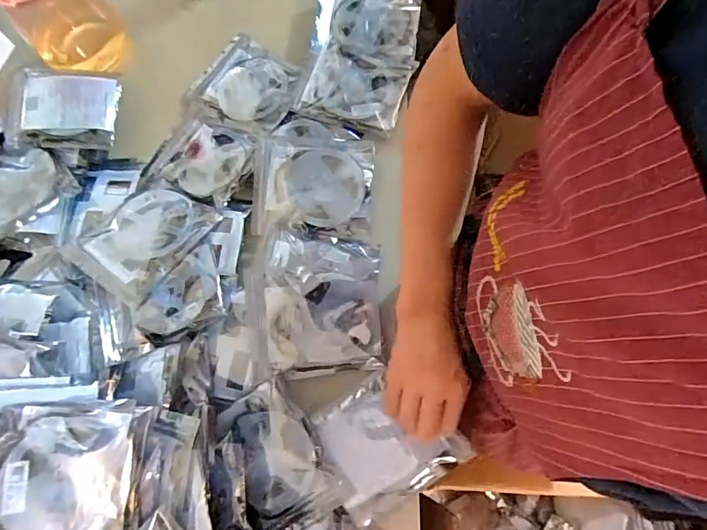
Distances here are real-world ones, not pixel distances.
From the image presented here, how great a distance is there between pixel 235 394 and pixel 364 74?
1.435ft

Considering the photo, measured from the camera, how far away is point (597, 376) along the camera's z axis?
23.5 centimetres

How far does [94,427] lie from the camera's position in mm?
398

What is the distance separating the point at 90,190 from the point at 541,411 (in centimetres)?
59.8

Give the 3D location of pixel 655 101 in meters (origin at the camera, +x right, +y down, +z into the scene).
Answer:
(0.136, -0.074, 0.195)

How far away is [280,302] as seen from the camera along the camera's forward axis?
491mm

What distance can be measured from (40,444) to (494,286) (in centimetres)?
40.3

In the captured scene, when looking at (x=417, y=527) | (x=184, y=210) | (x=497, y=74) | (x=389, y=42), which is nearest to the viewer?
(x=497, y=74)

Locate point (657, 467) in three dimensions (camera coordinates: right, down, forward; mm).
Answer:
(149, 99, 212)

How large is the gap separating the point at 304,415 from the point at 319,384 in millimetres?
37

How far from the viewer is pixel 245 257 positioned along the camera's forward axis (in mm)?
549

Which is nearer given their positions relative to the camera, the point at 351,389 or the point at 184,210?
the point at 351,389

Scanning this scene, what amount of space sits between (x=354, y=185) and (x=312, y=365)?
22.5 cm

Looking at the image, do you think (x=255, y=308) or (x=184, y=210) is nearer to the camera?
(x=255, y=308)

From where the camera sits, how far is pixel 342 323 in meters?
0.492

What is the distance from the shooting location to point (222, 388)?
1.634ft

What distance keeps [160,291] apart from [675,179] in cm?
49.1

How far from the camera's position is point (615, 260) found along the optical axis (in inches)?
8.10

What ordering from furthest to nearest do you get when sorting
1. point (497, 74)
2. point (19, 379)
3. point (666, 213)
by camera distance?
point (19, 379) > point (497, 74) > point (666, 213)

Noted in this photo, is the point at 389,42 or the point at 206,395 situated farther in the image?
the point at 389,42

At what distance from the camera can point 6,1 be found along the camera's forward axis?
0.514m

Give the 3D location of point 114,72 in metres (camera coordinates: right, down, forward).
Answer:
(-0.345, -0.278, 0.625)

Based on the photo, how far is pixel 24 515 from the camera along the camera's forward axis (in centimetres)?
35.3
